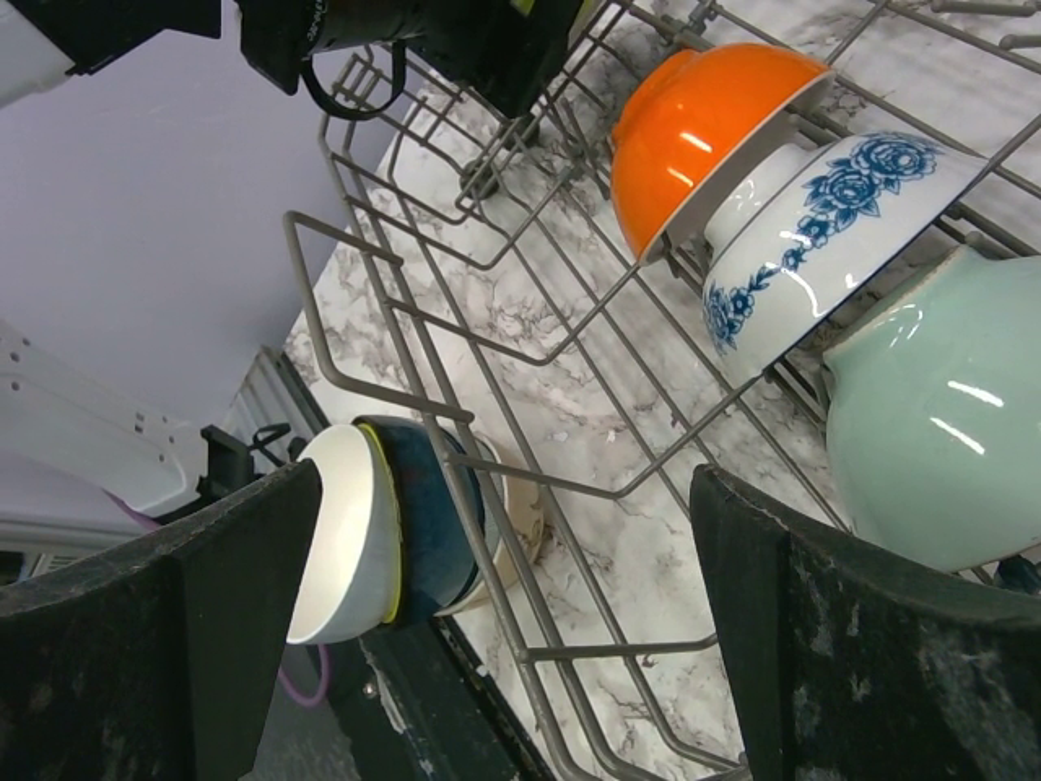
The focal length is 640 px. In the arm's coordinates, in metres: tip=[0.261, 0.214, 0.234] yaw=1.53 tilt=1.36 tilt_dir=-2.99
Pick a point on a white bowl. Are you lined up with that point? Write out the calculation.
White bowl: at (818, 218)
Where the gripper would land if lowered vertically: (823, 576)
Gap right in the image ≈ 0.062 m
Gap up in the image ≈ 0.094 m
Image right, in the arm's axes = (cos(yaw), sin(yaw)) = (cos(1.53), sin(1.53)) = (0.041, 0.999)
Image up, in the arm's axes = (-sin(yaw), cos(yaw)) = (-0.999, 0.041)
Move = gap right · image right + gap up · image up = 0.062 · (0.041, 0.999) + 0.094 · (-0.999, 0.041) = (-0.091, 0.066) m
Goal = tip + move = (0.261, 0.214) + (-0.091, 0.066) = (0.170, 0.280) m
Distance to move = √((-0.091)² + 0.066²) = 0.112 m
Lined up (within 0.02 m)? 0.112 ≥ 0.02, so no
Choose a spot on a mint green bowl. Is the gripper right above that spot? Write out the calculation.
Mint green bowl: at (934, 415)
Where the gripper would land if lowered vertically: (823, 576)
Gap right in the image ≈ 0.078 m
Gap up in the image ≈ 0.021 m
Image right, in the arm's axes = (cos(yaw), sin(yaw)) = (cos(1.53), sin(1.53)) = (0.041, 0.999)
Image up, in the arm's axes = (-sin(yaw), cos(yaw)) = (-0.999, 0.041)
Move = gap right · image right + gap up · image up = 0.078 · (0.041, 0.999) + 0.021 · (-0.999, 0.041) = (-0.018, 0.079) m
Goal = tip + move = (0.261, 0.214) + (-0.018, 0.079) = (0.243, 0.293) m
Distance to move = √((-0.018)² + 0.079²) = 0.081 m
Lined up (within 0.02 m)? 0.081 ≥ 0.02, so no
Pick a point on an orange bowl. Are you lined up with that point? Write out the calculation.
Orange bowl: at (700, 109)
Where the gripper would land if lowered vertically: (823, 576)
Gap right in the image ≈ 0.029 m, after correcting for the viewing angle (in raw pixels, the point is left of the landing spot)
Gap up in the image ≈ 0.169 m
Image right, in the arm's axes = (cos(yaw), sin(yaw)) = (cos(1.53), sin(1.53)) = (0.041, 0.999)
Image up, in the arm's axes = (-sin(yaw), cos(yaw)) = (-0.999, 0.041)
Move = gap right · image right + gap up · image up = 0.029 · (0.041, 0.999) + 0.169 · (-0.999, 0.041) = (-0.168, 0.036) m
Goal = tip + move = (0.261, 0.214) + (-0.168, 0.036) = (0.093, 0.250) m
Distance to move = √((-0.168)² + 0.036²) = 0.172 m
Lined up (within 0.02 m)? 0.172 ≥ 0.02, so no
